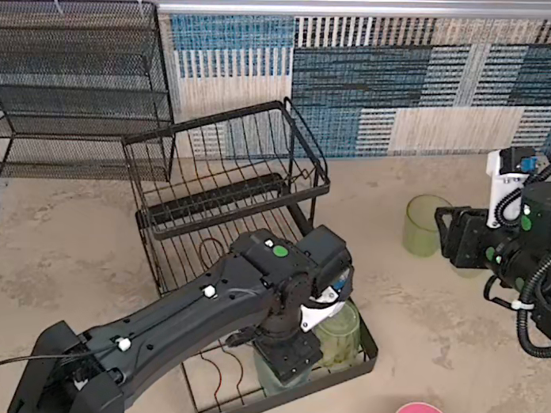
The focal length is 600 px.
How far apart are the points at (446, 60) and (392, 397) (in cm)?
61.2
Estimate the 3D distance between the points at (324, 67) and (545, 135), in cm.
50.4
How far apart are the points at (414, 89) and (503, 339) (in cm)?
49.0
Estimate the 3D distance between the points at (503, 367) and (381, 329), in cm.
19.6
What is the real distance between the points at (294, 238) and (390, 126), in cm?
33.6
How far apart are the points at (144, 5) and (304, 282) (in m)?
0.558
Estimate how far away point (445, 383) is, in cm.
93.9
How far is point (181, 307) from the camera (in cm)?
53.8
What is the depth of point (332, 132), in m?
1.230
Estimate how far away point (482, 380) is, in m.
0.939
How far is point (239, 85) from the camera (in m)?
1.143
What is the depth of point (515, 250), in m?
0.647
